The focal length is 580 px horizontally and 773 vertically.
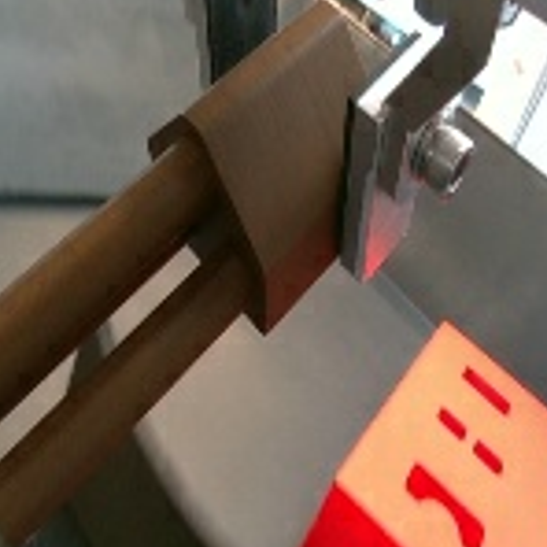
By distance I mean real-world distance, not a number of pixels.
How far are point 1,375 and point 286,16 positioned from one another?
60.1cm

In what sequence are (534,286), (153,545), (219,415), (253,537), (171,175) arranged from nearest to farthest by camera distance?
(171,175)
(153,545)
(253,537)
(219,415)
(534,286)

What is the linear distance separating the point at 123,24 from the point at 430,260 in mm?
334

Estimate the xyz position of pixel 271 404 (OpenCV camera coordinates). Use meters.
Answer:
(-0.001, 0.062, 0.364)

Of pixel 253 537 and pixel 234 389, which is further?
pixel 234 389

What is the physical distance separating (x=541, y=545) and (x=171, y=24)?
412 mm

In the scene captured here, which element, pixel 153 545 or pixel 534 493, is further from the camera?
pixel 534 493

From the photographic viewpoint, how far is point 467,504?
29.2 centimetres

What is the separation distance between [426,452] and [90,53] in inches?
12.67

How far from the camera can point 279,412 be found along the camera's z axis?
1.184ft

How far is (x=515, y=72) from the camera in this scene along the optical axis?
7.866 feet

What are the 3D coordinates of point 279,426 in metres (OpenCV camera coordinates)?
(0.003, 0.070, 0.352)

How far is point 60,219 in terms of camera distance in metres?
0.391

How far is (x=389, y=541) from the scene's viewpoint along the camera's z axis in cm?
25.1

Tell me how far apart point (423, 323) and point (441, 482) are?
28.1 cm

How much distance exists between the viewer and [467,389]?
38.6 cm

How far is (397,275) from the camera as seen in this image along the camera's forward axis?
600mm

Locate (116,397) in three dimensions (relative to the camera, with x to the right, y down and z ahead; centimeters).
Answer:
(-3.0, 1.8, 10.9)

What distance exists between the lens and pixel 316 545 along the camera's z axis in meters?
0.269

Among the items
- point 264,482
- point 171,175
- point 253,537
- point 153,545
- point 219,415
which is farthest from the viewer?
point 219,415

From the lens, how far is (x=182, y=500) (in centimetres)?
19.9

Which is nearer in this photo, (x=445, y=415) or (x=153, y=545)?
(x=153, y=545)

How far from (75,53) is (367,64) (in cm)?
32.9
